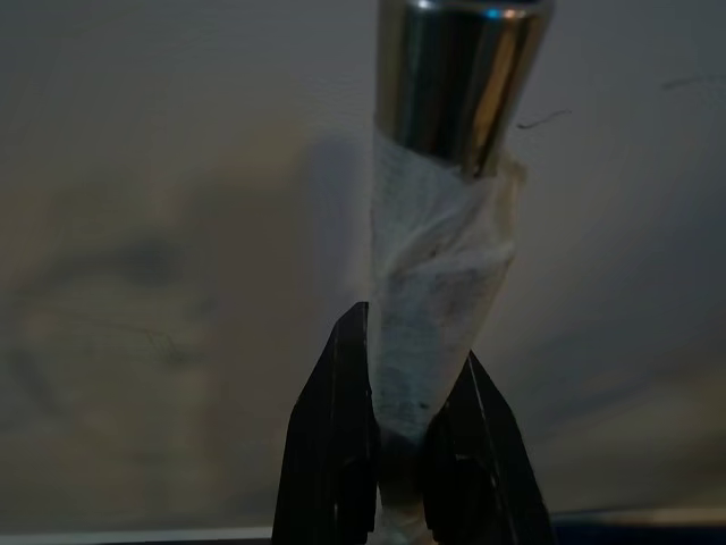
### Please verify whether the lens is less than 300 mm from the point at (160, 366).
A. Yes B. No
A.

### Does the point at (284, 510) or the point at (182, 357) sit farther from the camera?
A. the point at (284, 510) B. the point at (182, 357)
B.

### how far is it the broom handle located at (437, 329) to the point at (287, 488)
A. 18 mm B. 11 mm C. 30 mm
C.

